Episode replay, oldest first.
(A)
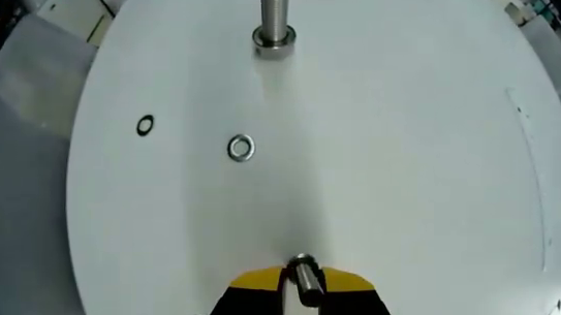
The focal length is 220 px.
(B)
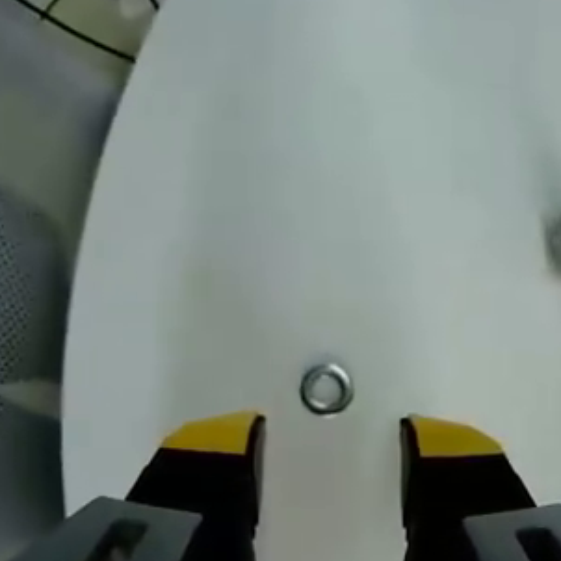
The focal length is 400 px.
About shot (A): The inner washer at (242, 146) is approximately 1.9 cm in width.
